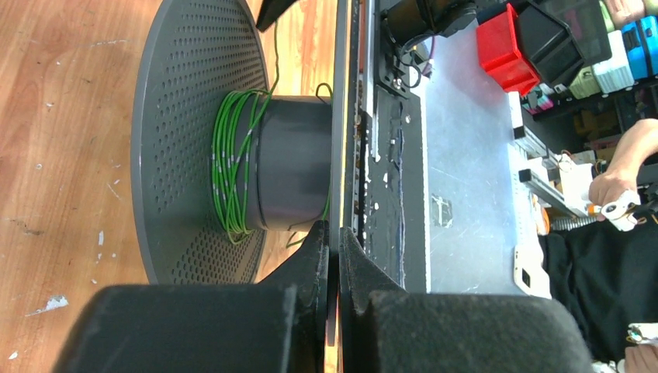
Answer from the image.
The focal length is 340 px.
Tell me the distance from the viewpoint to pixel (528, 350). A rough figure will do. -> 31 millimetres
How far away does pixel (604, 120) sit from the point where this was shot? A rough figure will do. -> 5358 millimetres
Range to pixel (4, 193)? A rough figure will do. -> 186 millimetres
